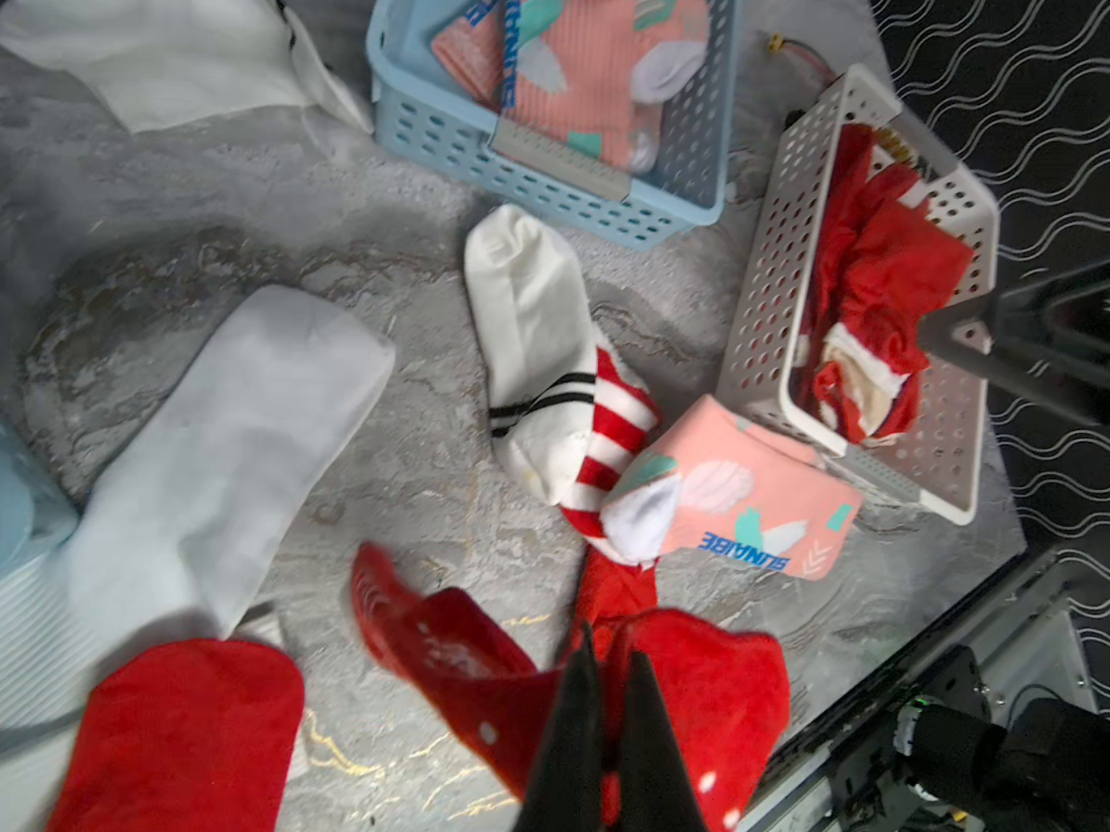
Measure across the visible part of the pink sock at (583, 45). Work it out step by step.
True span ~ 8.0 cm
Edges: (505, 44), (633, 47)
Span in pixels = sqrt((633 - 505)**2 + (47 - 44)**2) = 128 px
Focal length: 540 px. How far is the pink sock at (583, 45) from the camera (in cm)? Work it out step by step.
Depth = focal length * true span / span in pixels = 540 * 8.0 / 128 = 33.8 cm
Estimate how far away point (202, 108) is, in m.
0.28
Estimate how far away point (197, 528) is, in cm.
25.4
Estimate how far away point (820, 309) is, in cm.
39.8
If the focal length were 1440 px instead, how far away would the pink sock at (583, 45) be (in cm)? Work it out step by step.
Depth = focal length * true span / span in pixels = 1440 * 8.0 / 128 = 90.0 cm
